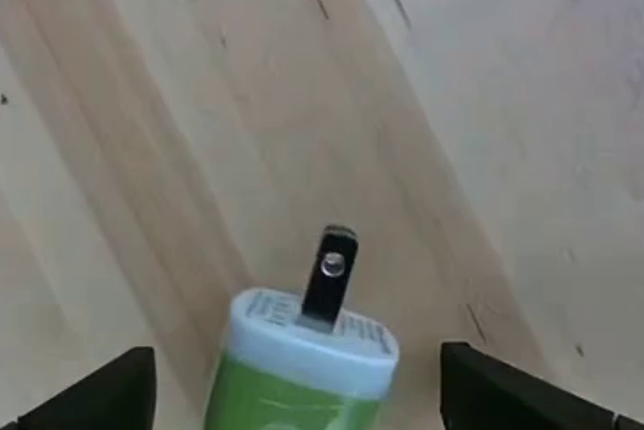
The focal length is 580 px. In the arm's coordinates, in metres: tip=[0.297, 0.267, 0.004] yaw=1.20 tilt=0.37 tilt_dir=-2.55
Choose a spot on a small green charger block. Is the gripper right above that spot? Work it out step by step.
Small green charger block: at (304, 377)
Where the gripper would land: (312, 375)
Error right in the picture ≈ 0.003 m
Error up in the picture ≈ 0.006 m
Picture right, in the arm's axes = (cos(yaw), sin(yaw)) = (cos(1.20), sin(1.20)) = (0.362, 0.932)
Picture up, in the arm's axes = (-sin(yaw), cos(yaw)) = (-0.932, 0.362)
Move = error right * picture right + error up * picture up = 0.003 * (0.362, 0.932) + 0.006 * (-0.932, 0.362) = (-0.005, 0.005) m
New position = tip + move = (0.297, 0.267) + (-0.005, 0.005) = (0.292, 0.272) m
Distance to move = sqrt((-0.005)^2 + 0.005^2) = 0.007 m
Lined up (within 0.02 m)? 0.007 < 0.02, so yes
